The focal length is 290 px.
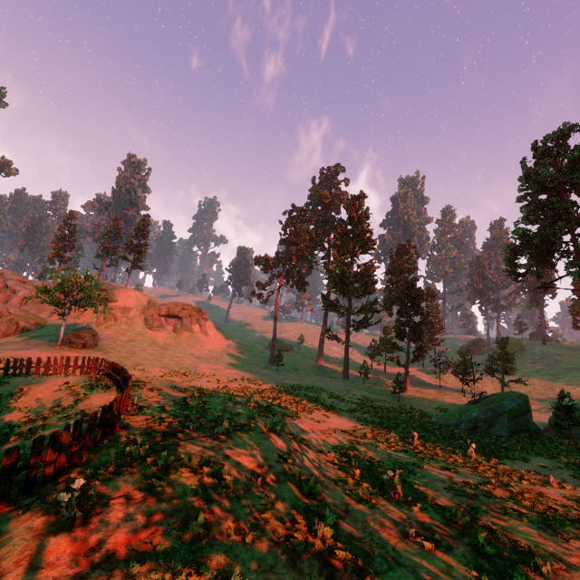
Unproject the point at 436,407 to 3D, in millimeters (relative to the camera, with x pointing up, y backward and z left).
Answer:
(-13481, -33312, -16812)

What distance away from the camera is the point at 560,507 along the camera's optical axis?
1011 centimetres

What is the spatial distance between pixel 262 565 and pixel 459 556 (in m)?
4.79

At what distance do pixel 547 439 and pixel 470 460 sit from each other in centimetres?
1184

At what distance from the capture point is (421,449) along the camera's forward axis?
1588 cm

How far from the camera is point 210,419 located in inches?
466

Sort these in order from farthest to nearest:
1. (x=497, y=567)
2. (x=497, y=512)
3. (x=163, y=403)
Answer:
(x=163, y=403)
(x=497, y=512)
(x=497, y=567)

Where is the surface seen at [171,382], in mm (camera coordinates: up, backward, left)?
(-6076, -18969, 7736)

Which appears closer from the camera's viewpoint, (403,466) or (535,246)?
(403,466)

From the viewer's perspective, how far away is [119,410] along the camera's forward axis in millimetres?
10797

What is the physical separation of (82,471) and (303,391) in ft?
89.9

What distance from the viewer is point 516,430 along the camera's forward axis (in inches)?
824

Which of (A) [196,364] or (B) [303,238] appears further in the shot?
(B) [303,238]

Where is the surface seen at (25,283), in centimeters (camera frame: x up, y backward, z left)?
(135, -5781, 5266)

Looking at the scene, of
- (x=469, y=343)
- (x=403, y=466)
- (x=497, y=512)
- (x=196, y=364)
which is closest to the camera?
(x=497, y=512)

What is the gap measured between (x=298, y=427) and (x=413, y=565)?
917 centimetres

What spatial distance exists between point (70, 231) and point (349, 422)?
73256mm

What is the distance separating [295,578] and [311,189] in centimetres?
6399

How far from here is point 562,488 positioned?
38.5 ft

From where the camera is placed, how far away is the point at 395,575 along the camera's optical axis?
611cm

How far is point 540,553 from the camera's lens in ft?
24.1

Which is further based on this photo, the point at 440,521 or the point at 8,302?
the point at 8,302

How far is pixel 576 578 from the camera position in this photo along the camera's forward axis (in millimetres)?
6531
